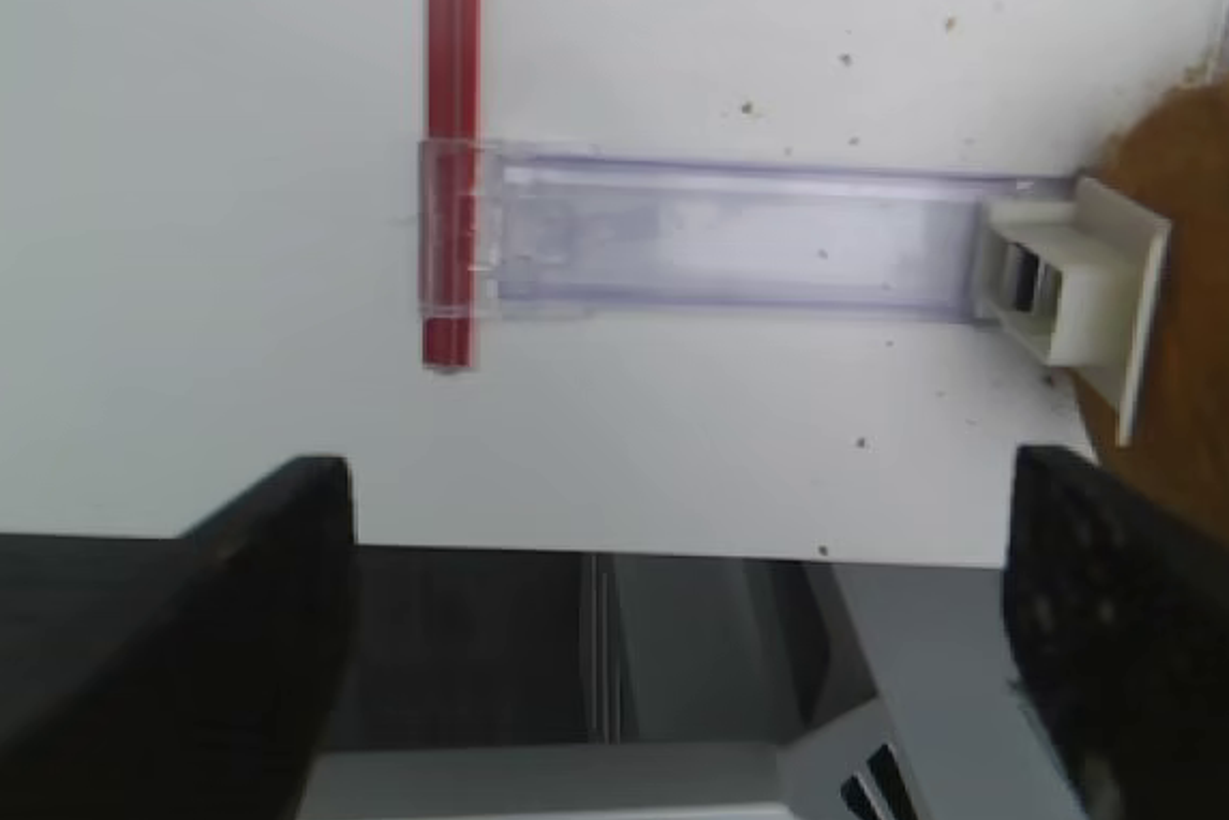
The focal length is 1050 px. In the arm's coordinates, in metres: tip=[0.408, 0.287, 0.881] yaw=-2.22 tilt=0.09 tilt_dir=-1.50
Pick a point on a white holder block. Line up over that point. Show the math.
White holder block: at (1067, 269)
Where the gripper would land: (639, 245)
Error right in the picture ≈ 0.077 m
Error up in the picture ≈ 0.007 m (as if seen from straight overhead; perspective puts the point's pixel below the landing spot)
Picture right, in the arm's axes = (cos(yaw), sin(yaw)) = (cos(-2.22), sin(-2.22)) = (-0.605, -0.797)
Picture up, in the arm's axes = (-sin(yaw), cos(yaw)) = (0.797, -0.605)
Move = error right × picture right + error up × picture up = 0.077 × (-0.605, -0.797) + 0.007 × (0.797, -0.605) = (-0.041, -0.066) m
Goal = tip + move = (0.408, 0.287) + (-0.041, -0.066) = (0.367, 0.221) m
Length of the move = √((-0.041)² + (-0.066)²) = 0.078 m
Lined up before moving (within 0.02 m)? 0.078 ≥ 0.02, so no
